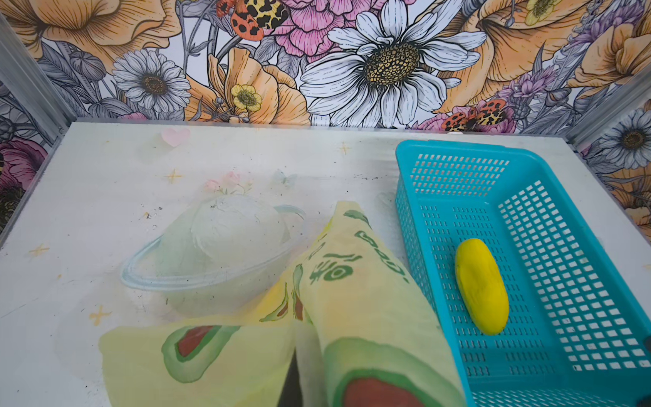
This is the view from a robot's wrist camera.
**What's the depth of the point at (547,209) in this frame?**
approx. 43.2 cm

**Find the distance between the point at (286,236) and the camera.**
approx. 41.9 cm

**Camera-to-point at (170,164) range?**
approx. 45.6 cm

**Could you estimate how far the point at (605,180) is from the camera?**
approx. 67.9 cm

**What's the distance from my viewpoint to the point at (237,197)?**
approx. 44.3 cm

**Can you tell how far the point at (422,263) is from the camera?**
approx. 33.5 cm

